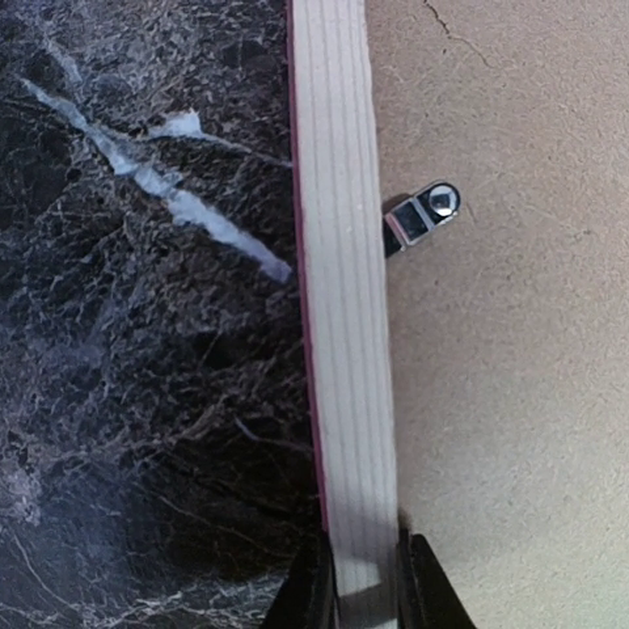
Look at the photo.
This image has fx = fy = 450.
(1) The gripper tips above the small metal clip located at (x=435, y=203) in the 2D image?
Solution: no
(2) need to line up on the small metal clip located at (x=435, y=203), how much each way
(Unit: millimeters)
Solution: right: 15; up: 71
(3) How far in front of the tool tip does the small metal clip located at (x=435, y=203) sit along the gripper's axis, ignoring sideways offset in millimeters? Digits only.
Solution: 33
